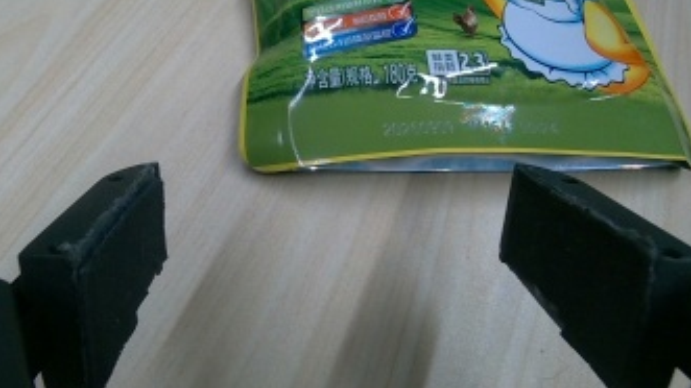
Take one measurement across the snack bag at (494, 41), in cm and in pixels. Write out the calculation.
Real span: about 13.4 cm
Edge pixels: (257, 41), (648, 41)
Span in the image = 648 - 257 = 391 px
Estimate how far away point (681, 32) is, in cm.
18.4
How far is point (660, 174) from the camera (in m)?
0.149
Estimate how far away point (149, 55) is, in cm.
15.8
